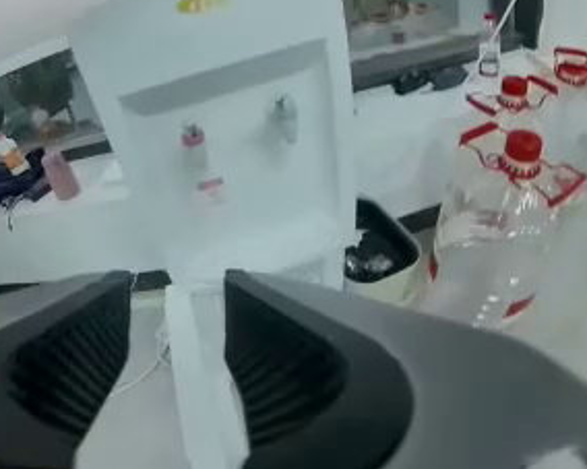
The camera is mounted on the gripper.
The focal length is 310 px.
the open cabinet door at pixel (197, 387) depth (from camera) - 40.9 centimeters
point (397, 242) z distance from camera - 82.3 centimeters
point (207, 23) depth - 24.3 centimeters
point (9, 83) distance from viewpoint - 68.4 centimeters
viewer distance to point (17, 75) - 67.7 centimeters
